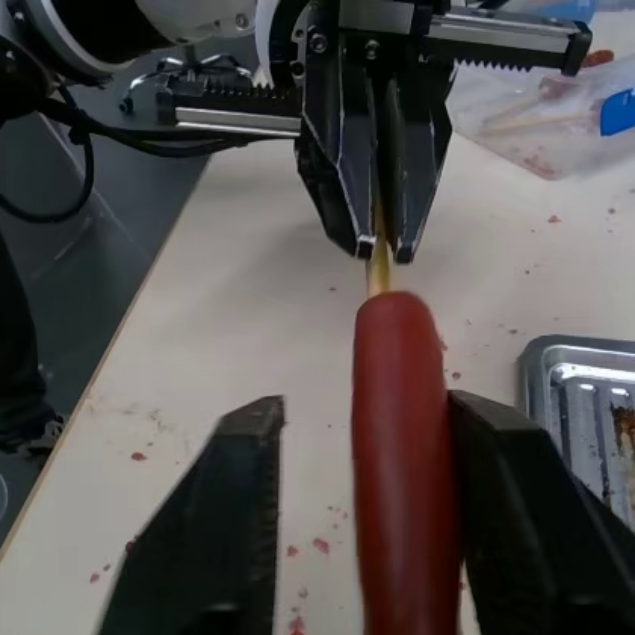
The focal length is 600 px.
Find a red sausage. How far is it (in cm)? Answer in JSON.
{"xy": [407, 517], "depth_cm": 8.0}
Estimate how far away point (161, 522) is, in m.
0.068
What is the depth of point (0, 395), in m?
1.023
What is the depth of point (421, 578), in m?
0.077
